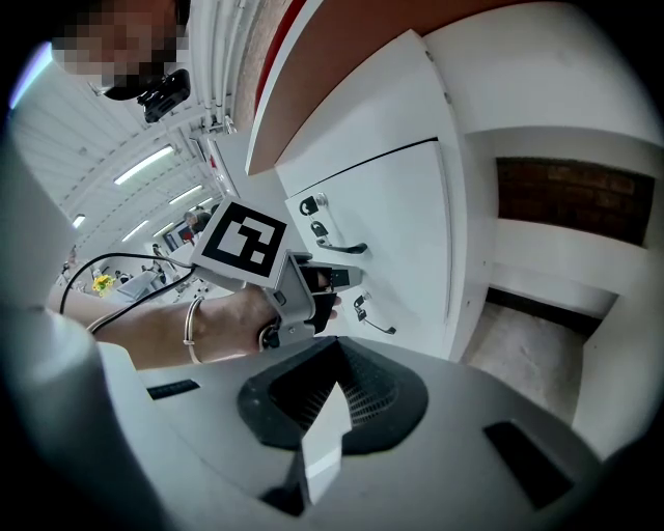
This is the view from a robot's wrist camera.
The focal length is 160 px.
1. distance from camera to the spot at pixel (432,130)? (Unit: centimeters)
It's roughly 7.3 cm from the lens.
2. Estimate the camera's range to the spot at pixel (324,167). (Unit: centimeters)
That's 18.0 cm.
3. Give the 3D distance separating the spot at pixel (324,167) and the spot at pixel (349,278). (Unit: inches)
It comes to 6.0 in.
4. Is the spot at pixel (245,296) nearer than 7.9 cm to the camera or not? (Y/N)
N.
